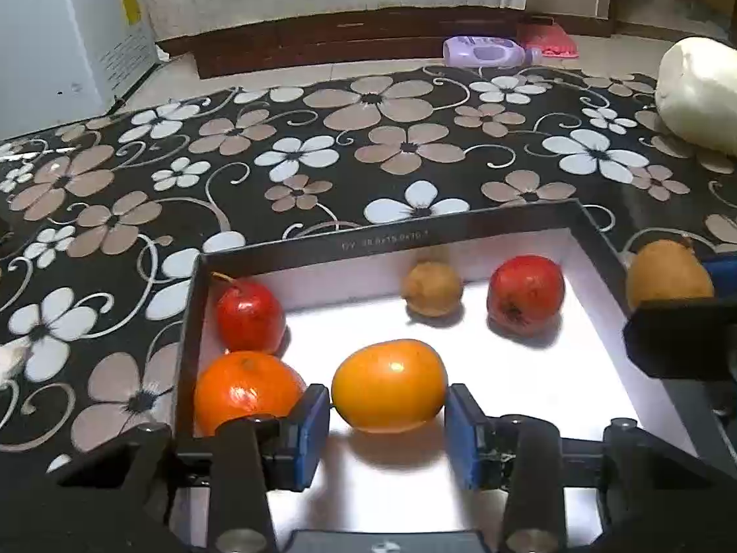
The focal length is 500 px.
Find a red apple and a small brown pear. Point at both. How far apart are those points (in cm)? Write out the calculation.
Red apple: pixel (251, 316), depth ≈ 19.7 cm
Small brown pear: pixel (432, 289), depth ≈ 21.1 cm
Gap in the image plane ≈ 7.6 cm
Depth gap = 21.1 − 19.7 = 1.4 cm
Total distance = √(gap in the image plane² + depth gap²) = √(7.6² + 1.4²) = 7.7 cm
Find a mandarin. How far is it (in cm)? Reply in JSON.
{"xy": [247, 395], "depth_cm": 15.6}
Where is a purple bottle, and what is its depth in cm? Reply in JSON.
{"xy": [485, 51], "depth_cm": 143.2}
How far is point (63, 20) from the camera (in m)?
1.173
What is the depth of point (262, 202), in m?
0.297
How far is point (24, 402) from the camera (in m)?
0.197
